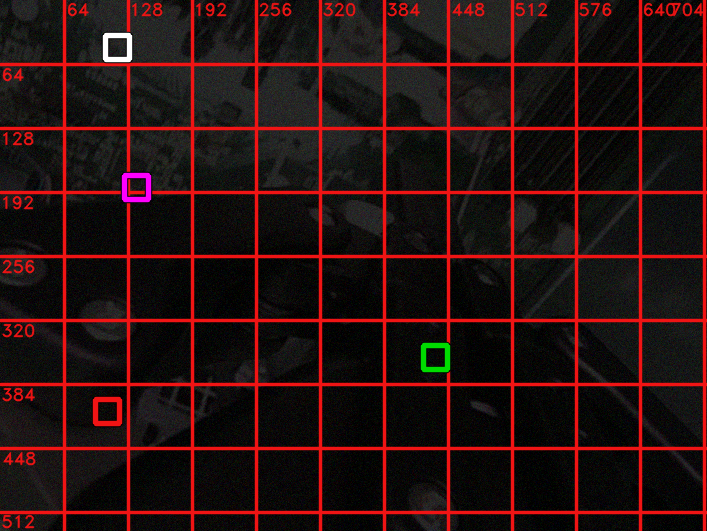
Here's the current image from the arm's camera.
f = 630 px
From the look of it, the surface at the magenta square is 241 mm from the camera.
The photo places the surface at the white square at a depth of 212 mm.
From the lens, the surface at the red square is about 69 mm away.
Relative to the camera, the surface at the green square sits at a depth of 87 mm.
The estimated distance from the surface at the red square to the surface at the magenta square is 187 mm.
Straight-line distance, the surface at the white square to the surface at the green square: 177 mm.
